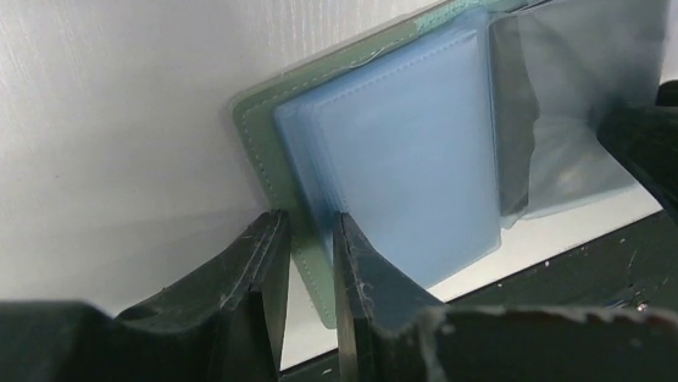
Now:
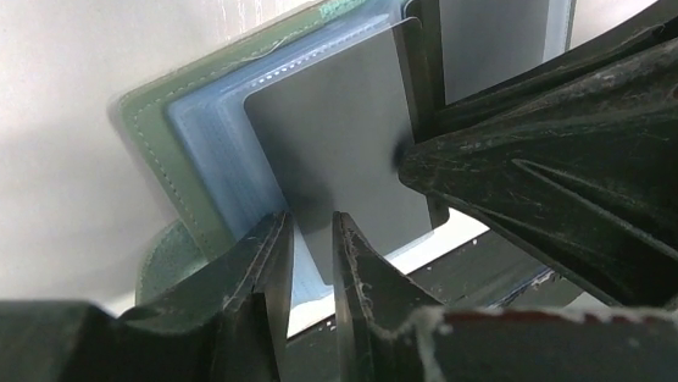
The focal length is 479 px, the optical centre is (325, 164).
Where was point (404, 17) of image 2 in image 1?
[490, 33]
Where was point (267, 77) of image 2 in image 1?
[359, 87]
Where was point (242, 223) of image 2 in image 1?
[328, 222]
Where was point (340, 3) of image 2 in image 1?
[434, 16]
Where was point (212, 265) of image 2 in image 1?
on the gripper
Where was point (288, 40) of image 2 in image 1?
[384, 50]
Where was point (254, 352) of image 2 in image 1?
on the gripper
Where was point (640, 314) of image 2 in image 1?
on the gripper
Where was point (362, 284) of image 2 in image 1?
on the gripper
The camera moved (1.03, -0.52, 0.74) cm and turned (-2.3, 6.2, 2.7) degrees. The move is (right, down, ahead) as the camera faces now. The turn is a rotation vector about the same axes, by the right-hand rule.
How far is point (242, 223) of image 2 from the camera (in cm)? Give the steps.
Match in image 1: (328, 222)
Lens distortion: small
Corrected for the turn = (328, 222) rotated by (2.3, -6.2, -2.7) degrees = (278, 204)
Shift in x = 278 − 242 = 36 px
Pixels from centre = 278 − 325 = -47 px
Depth = (focal length × move right − pixels from centre × move ahead) ÷ shift = (479 × 1.03 − (-47) × 0.74) ÷ 36 = (493.37 − (-34.78)) ÷ 36 = 528.15 ÷ 36 = 14.7 cm
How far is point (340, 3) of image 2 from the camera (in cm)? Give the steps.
Match in image 1: (434, 16)
Lens distortion: small
Corrected for the turn = (434, 16) rotated by (2.3, -6.2, -2.7) degrees = (374, -6)
Shift in x = 374 − 340 = 34 px
Pixels from centre = 374 − 325 = 49 px
Depth = (focal length × move right − pixels from centre × move ahead) ÷ shift = (479 × 1.03 − 49 × 0.74) ÷ 34 = (493.37 − 36.26) ÷ 34 = 457.11 ÷ 34 = 13.4 cm
